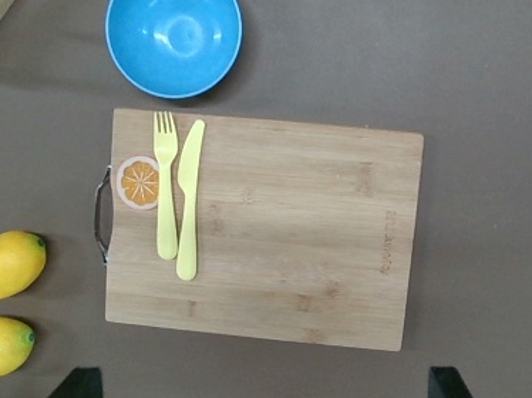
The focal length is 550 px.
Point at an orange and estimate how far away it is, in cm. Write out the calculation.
Pixel: (137, 175)
Edge pixels: (137, 157), (137, 208)
Size in pixels = 208 - 157 = 51 px
True size ≈ 5.5 cm
Depth = focal length * true size / size in pixels = 550 * 5.5 / 51 = 59.3 cm
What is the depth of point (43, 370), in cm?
63.0
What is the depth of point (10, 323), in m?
0.600
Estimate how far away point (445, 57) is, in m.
0.575
